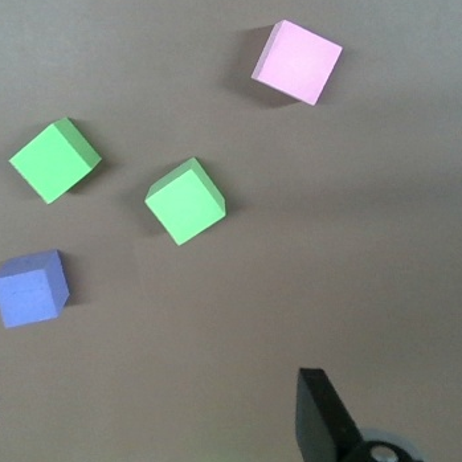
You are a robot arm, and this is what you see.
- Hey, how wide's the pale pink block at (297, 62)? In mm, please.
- 66 mm
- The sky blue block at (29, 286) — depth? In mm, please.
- 555 mm
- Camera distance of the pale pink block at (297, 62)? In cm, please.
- 48.7 cm
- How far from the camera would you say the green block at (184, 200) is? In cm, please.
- 52.1 cm
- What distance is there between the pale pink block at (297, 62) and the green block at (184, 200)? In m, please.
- 0.172 m
